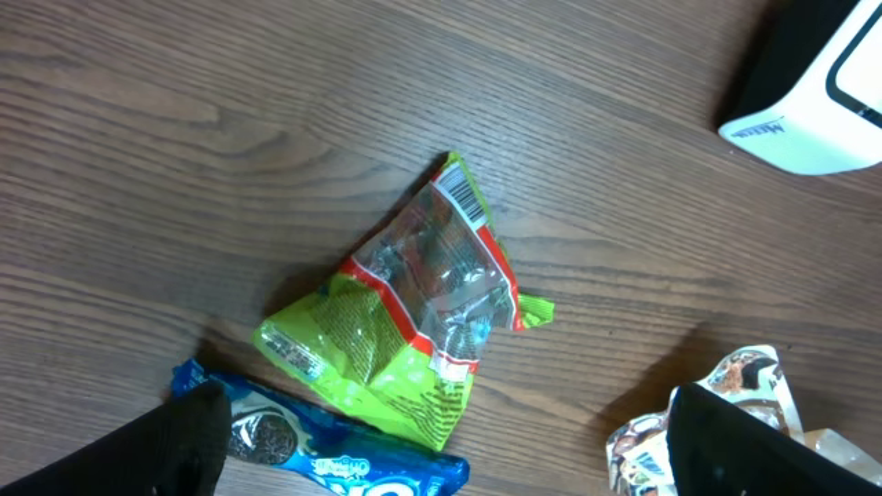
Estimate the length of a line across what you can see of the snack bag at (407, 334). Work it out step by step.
Actual size ≈ 14.1 cm
Edge pixels: (332, 403), (502, 250)
Apparent size = √((502 - 332)² + (403 - 250)²) = 229 px
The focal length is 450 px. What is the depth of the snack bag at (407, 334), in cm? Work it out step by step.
Depth = focal length · actual size / apparent size = 450 · 14.1 / 229 = 27.7 cm
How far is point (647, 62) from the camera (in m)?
0.299
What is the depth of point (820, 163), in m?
0.297
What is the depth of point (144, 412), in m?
0.277
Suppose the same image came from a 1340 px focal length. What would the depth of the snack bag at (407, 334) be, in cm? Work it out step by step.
Depth = focal length · actual size / apparent size = 1340 · 14.1 / 229 = 82.5 cm
